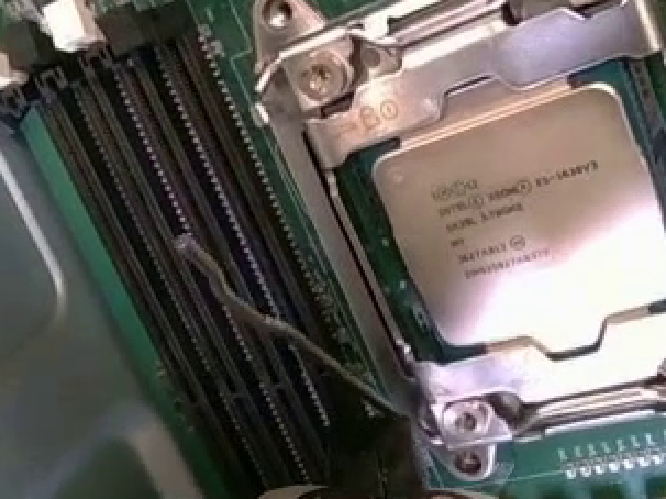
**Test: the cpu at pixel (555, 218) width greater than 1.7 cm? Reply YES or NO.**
YES

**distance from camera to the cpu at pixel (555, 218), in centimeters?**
I'd say 14.3 cm.

